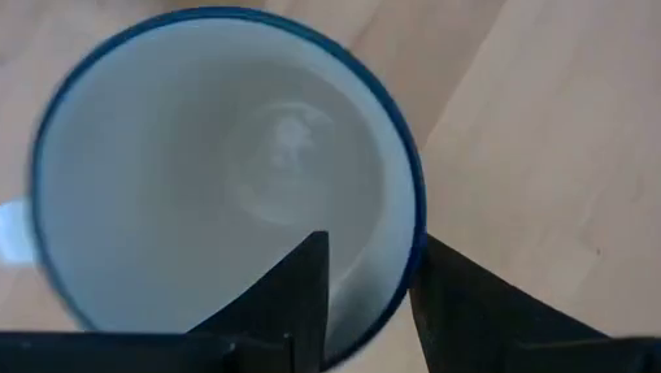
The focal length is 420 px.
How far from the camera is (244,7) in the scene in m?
0.20

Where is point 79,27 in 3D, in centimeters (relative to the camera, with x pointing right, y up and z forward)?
(-12.6, 8.0, 20.6)

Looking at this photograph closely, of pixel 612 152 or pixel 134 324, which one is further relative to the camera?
pixel 612 152

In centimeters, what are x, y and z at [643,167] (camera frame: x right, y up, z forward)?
(14.3, 0.9, 19.1)

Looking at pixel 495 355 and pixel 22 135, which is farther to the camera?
pixel 22 135

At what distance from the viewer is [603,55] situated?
19.0 cm

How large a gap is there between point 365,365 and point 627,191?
147 mm

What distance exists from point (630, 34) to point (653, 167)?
0.06 meters

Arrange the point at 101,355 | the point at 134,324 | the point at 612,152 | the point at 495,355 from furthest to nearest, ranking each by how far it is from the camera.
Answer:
1. the point at 612,152
2. the point at 134,324
3. the point at 495,355
4. the point at 101,355

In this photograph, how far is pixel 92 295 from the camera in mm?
107

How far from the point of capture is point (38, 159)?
0.10 metres

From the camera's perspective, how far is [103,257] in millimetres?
113

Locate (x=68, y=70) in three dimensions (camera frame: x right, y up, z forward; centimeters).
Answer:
(-13.3, 5.8, 20.8)

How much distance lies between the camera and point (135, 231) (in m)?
0.12

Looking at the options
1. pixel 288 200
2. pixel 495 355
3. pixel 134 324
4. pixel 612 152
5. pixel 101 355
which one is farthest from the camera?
pixel 612 152

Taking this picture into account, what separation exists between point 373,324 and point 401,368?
12.8 cm

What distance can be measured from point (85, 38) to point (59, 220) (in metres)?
0.14

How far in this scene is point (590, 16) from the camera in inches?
7.44

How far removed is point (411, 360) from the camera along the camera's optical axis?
0.668ft

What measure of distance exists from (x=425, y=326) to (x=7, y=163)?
0.744 feet

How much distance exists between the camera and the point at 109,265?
11.4 centimetres

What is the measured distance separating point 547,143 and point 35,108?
25.2 centimetres

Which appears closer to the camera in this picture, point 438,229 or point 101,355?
point 101,355
